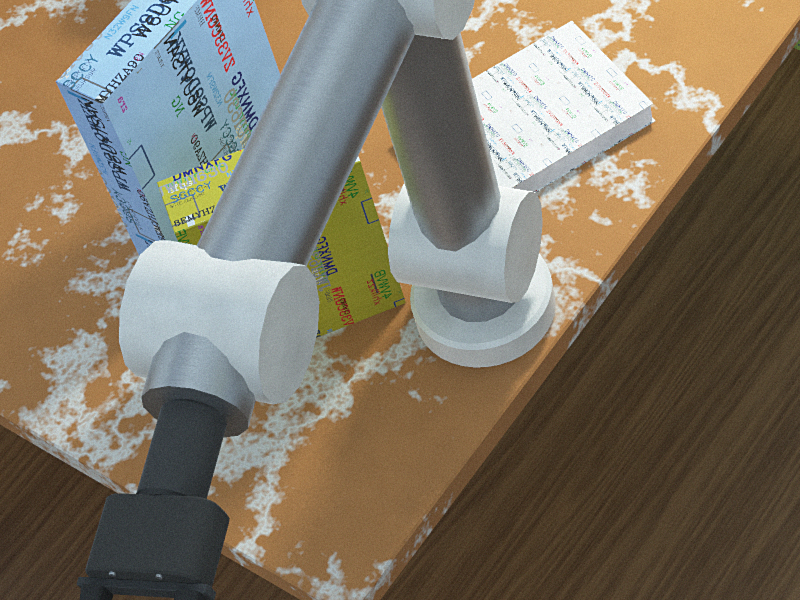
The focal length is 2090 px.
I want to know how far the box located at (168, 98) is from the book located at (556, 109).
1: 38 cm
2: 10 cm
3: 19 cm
1
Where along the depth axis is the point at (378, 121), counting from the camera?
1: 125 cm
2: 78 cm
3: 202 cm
3
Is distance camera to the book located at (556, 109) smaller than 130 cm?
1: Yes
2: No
2
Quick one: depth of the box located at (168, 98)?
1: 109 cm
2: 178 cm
2
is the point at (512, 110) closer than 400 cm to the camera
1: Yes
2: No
1
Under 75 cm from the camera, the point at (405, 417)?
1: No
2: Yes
1
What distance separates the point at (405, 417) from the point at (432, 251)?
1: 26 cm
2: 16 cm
2
